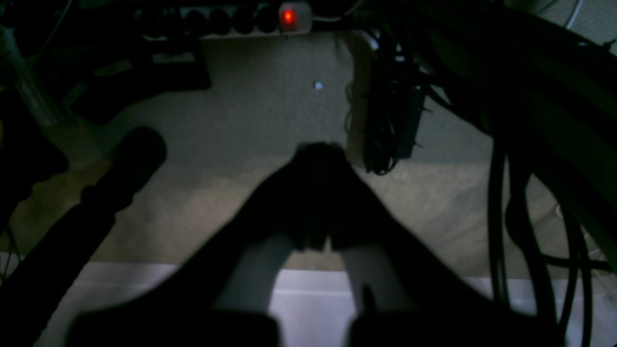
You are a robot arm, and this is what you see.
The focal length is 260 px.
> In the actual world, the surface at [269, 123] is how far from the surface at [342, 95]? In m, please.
0.173 m
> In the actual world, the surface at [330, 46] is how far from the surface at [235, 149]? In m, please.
0.320 m
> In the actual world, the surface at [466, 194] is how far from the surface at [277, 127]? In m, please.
0.531 m
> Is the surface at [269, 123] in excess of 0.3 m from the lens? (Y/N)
Y
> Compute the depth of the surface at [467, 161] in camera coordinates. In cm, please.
64.0 cm
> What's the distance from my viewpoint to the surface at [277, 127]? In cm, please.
59.3 cm
